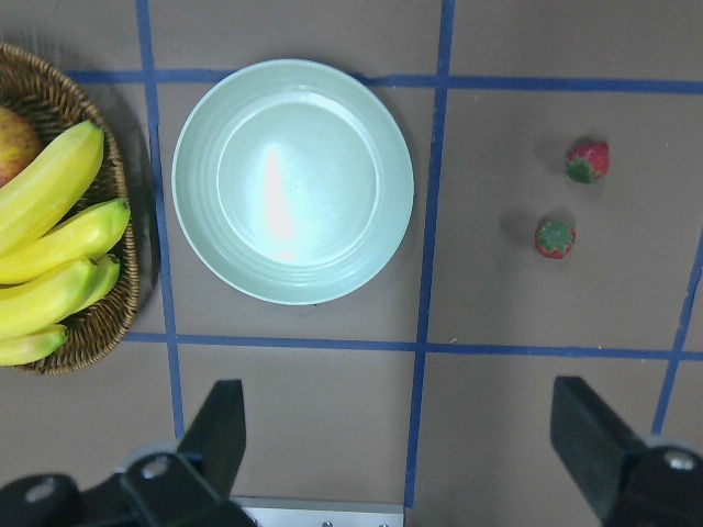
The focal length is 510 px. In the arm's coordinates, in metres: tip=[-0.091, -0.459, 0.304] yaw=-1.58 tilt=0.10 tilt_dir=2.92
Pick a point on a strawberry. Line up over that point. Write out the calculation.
Strawberry: pixel (589, 158)
Where the gripper would land: (388, 207)
Gap right in the picture ≈ 0.157 m
Gap up in the picture ≈ 0.039 m
Picture right, in the arm's axes = (cos(yaw), sin(yaw)) = (cos(-1.58), sin(-1.58)) = (-0.009, -1.000)
Picture up, in the arm's axes = (-sin(yaw), cos(yaw)) = (1.000, -0.009)
Move = gap right × picture right + gap up × picture up = 0.157 × (-0.009, -1.000) + 0.039 × (1.000, -0.009) = (0.038, -0.157) m
Target = tip + move = (-0.091, -0.459) + (0.038, -0.157) = (-0.053, -0.616) m
Distance to move = √(0.038² + (-0.157)²) = 0.162 m
Lined up to begin with (within 0.02 m)? 0.162 ≥ 0.02, so no
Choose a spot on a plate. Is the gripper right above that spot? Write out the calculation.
Plate: pixel (291, 178)
Where the gripper would land: (388, 207)
Gap right in the picture ≈ -0.081 m
Gap up in the picture ≈ 0.024 m
Picture right, in the arm's axes = (cos(yaw), sin(yaw)) = (cos(-1.58), sin(-1.58)) = (-0.009, -1.000)
Picture up, in the arm's axes = (-sin(yaw), cos(yaw)) = (1.000, -0.009)
Move = gap right × picture right + gap up × picture up = -0.081 × (-0.009, -1.000) + 0.024 × (1.000, -0.009) = (0.025, 0.081) m
Target = tip + move = (-0.091, -0.459) + (0.025, 0.081) = (-0.066, -0.378) m
Distance to move = √(0.025² + 0.081²) = 0.085 m
Lined up (within 0.02 m)? 0.085 ≥ 0.02, so no
